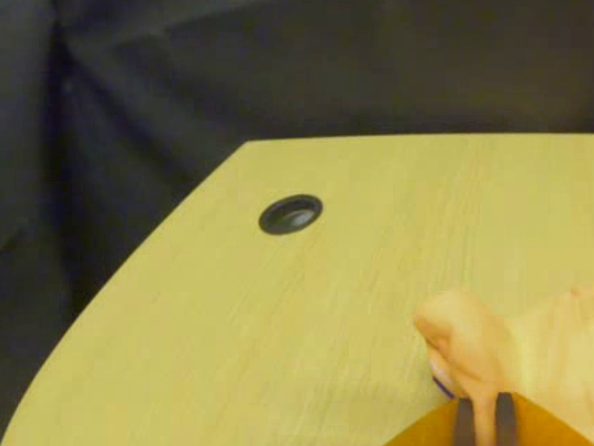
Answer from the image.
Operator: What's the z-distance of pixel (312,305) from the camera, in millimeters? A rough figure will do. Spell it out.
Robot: Two hundred seventy-nine millimetres.
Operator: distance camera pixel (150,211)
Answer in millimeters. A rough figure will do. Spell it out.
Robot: Eight hundred twelve millimetres.
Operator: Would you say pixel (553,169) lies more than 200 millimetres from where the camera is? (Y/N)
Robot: Y.
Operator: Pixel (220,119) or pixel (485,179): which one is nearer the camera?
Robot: Pixel (485,179).
